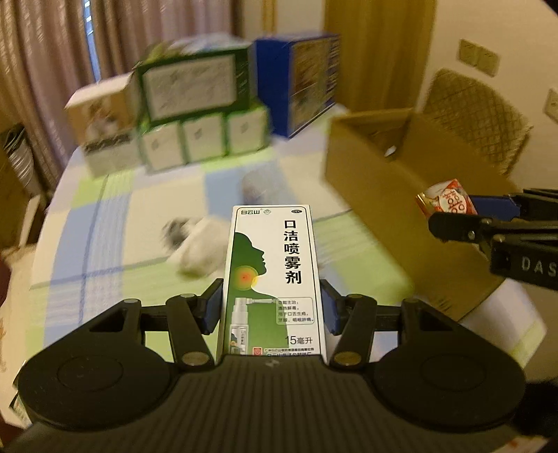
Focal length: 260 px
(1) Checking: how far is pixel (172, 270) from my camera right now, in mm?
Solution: approximately 342 mm
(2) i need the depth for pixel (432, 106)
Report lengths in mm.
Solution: approximately 778 mm
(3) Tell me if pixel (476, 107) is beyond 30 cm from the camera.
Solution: yes
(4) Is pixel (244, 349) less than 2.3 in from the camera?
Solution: no
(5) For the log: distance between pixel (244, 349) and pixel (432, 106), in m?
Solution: approximately 1.030 m
